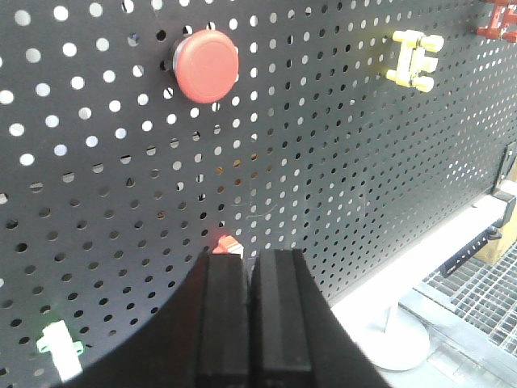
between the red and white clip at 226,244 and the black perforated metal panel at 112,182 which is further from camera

the red and white clip

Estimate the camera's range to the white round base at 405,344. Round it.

135 centimetres

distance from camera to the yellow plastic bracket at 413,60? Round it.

32 centimetres

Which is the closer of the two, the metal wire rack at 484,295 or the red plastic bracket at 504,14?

the red plastic bracket

